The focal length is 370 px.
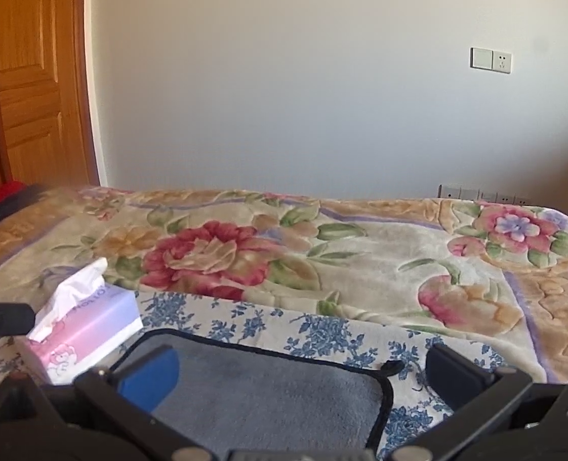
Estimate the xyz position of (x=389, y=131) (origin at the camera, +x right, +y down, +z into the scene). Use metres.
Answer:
(0.415, -0.403, 1.429)

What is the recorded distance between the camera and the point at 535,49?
1101 mm

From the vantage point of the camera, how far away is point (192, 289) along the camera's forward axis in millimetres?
565

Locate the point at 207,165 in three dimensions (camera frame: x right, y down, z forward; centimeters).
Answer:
(-35.9, -30.8, 172.0)

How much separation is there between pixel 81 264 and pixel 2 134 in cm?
52.2

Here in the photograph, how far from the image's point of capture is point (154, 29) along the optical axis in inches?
59.43

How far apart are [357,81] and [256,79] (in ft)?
1.38

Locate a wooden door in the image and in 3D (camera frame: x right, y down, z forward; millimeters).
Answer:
(38, 64), at (-1143, -792, 1344)

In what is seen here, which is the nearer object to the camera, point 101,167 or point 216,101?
point 216,101

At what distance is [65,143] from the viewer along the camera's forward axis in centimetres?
161.0

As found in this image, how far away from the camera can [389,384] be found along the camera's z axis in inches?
12.83

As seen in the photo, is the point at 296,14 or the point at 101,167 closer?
the point at 296,14

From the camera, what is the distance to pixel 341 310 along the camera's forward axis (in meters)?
0.48

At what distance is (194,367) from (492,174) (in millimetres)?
1418

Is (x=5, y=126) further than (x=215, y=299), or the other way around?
(x=5, y=126)

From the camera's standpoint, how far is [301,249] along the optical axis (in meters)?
0.68

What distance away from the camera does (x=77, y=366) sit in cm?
35.4

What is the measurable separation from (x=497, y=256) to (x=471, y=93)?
94.0cm
